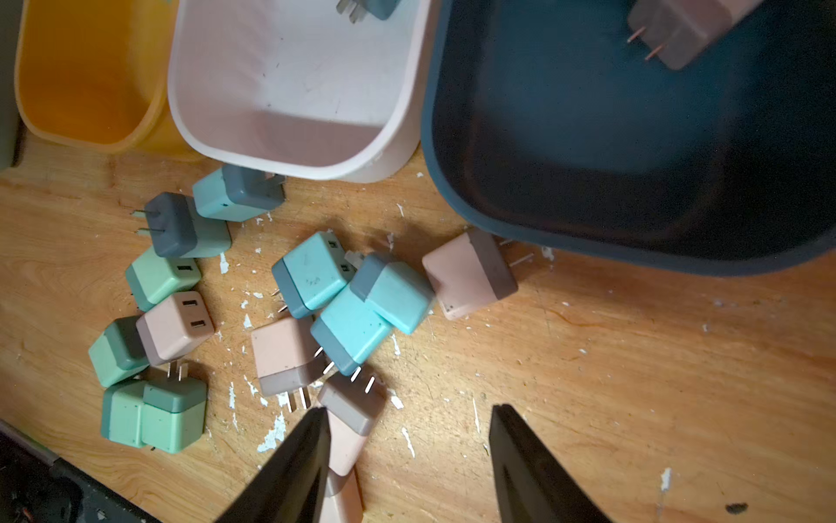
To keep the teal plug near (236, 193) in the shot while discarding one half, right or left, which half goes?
right
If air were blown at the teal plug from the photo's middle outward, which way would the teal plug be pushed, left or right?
left
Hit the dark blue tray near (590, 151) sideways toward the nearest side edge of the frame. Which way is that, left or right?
right
